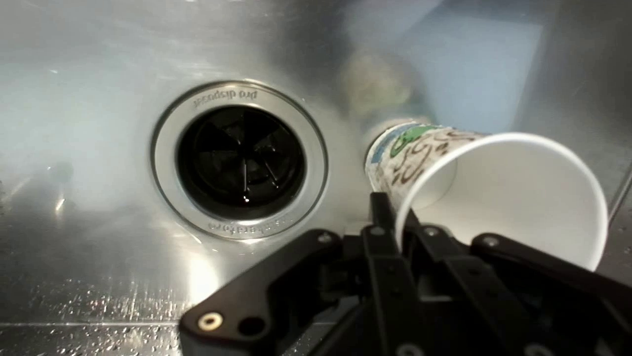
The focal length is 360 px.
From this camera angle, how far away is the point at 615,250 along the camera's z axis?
0.299 metres

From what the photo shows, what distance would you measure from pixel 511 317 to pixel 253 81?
0.188 m

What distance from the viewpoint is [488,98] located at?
23.8 cm

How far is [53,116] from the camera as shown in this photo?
0.219 m

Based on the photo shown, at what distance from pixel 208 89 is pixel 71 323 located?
0.221 metres

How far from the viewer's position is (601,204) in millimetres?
145

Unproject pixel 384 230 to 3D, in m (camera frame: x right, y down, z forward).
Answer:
(0.023, 0.018, 0.128)

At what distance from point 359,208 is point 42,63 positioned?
0.216 m

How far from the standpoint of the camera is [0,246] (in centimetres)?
25.4

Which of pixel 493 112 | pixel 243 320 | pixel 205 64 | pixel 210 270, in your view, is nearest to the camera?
pixel 243 320

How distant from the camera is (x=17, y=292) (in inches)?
10.67

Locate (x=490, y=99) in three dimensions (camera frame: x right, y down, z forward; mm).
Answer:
(113, -53, 238)

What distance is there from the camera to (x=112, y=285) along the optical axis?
0.278 m

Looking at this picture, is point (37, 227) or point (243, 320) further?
point (37, 227)

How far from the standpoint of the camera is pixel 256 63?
0.217 m

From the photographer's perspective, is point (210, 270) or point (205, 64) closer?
point (205, 64)

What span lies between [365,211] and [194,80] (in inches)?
5.81
